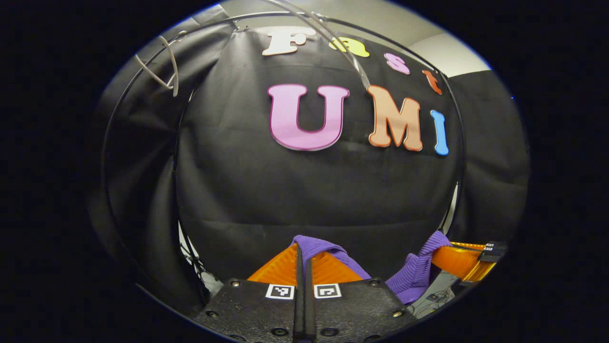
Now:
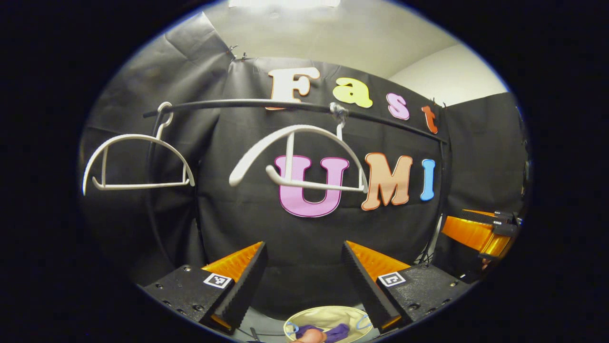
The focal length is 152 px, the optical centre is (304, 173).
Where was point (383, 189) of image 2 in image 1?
[392, 125]
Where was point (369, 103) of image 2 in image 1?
[366, 54]
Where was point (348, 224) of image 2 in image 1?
[355, 165]
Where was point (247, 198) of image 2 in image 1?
[232, 124]
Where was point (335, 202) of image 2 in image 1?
[336, 131]
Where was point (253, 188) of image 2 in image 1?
[242, 115]
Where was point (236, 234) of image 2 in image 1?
[214, 170]
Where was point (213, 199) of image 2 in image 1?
[195, 126]
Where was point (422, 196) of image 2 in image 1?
[437, 149]
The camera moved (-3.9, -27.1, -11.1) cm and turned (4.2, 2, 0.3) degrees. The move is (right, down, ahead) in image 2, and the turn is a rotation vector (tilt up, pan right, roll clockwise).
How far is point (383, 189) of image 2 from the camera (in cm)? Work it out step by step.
Same point in image 1: (392, 125)
Lens distortion: too large to triangulate
Depth by eye ~ 66.4 cm
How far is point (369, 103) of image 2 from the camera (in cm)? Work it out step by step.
Same point in image 1: (366, 54)
Lens distortion: too large to triangulate
Depth by eye ~ 71.7 cm
